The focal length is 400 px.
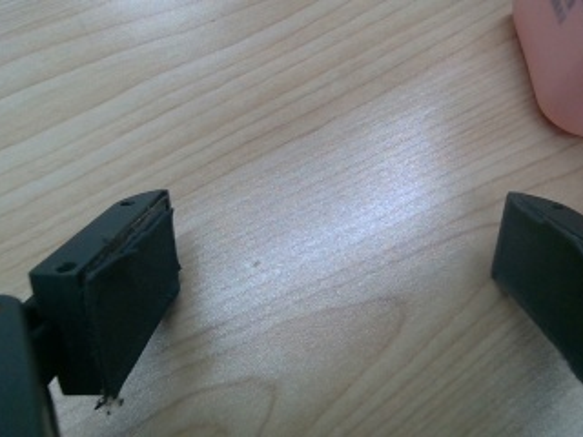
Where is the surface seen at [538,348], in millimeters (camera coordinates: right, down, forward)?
(60, 32, 93)

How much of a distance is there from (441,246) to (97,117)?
0.11 m

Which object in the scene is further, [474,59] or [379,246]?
[474,59]

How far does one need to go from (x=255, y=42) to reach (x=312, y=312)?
0.09m

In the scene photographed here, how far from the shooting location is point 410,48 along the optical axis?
5.22 inches

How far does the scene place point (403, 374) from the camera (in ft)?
0.30

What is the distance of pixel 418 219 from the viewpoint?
0.11 m

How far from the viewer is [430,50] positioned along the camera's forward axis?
13.2 cm

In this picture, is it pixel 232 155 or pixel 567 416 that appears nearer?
pixel 567 416

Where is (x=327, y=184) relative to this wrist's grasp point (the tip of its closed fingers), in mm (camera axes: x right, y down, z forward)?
(0, -5, 5)

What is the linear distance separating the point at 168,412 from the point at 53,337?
38mm

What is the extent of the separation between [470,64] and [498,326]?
0.09 meters

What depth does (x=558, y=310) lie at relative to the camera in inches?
2.78

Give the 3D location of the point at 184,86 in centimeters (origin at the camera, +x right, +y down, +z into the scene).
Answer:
(-3.4, -4.2, 12.8)

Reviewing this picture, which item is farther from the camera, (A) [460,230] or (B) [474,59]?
(B) [474,59]

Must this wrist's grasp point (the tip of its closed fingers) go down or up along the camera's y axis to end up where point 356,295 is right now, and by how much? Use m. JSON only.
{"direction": "down", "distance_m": 0.024}

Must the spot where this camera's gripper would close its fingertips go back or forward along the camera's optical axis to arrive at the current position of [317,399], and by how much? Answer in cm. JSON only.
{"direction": "back", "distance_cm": 1.7}

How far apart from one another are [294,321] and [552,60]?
10.3 cm

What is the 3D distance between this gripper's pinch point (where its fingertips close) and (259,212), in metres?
0.02

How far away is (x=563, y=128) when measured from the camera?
0.11 meters

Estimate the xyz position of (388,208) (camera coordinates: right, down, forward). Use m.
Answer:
(0.027, -0.003, 0.109)

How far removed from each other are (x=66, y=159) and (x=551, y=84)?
0.465 feet

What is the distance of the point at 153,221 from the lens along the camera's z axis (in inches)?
3.23

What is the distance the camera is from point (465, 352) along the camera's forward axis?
0.305 feet

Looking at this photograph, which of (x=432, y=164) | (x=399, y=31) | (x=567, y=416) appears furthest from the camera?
(x=399, y=31)

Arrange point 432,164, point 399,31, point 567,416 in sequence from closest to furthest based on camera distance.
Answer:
1. point 567,416
2. point 432,164
3. point 399,31

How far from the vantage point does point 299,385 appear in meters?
0.09
